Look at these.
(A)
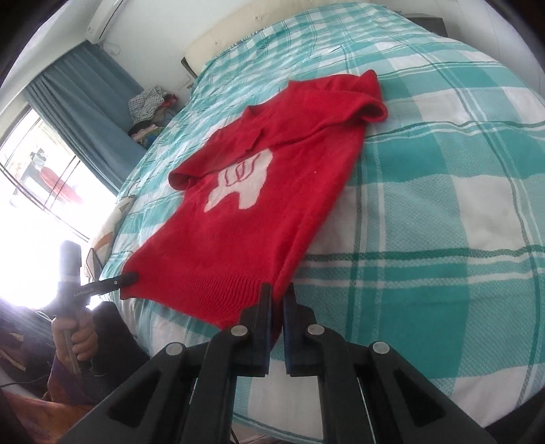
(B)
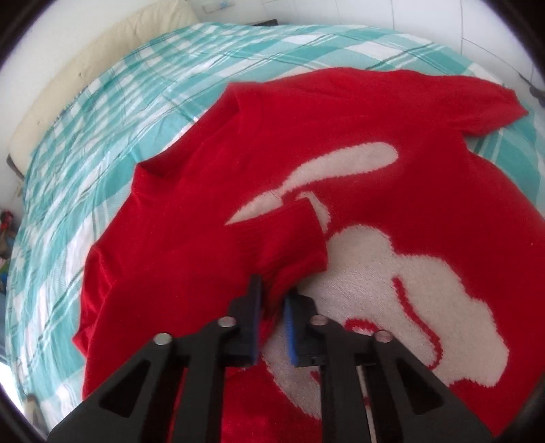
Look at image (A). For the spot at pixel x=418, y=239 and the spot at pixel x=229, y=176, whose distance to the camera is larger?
spot at pixel x=229, y=176

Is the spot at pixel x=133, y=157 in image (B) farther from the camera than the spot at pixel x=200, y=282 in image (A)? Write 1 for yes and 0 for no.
1

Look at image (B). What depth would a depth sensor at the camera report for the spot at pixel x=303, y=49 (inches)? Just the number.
11.9

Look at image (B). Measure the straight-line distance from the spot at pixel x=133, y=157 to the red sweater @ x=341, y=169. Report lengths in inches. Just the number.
11.5

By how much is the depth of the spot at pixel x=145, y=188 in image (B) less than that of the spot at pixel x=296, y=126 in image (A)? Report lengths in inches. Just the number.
4.1

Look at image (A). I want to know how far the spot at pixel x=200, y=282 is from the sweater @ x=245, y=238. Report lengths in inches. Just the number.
2.7

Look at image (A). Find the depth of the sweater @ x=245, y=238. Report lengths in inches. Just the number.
8.8

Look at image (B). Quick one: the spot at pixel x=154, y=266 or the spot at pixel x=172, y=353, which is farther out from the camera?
spot at pixel x=154, y=266

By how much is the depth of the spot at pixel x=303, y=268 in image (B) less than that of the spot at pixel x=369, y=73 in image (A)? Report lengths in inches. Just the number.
4.3

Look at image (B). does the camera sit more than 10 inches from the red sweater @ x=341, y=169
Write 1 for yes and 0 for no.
0

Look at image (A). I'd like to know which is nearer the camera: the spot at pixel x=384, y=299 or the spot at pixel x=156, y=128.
spot at pixel x=384, y=299

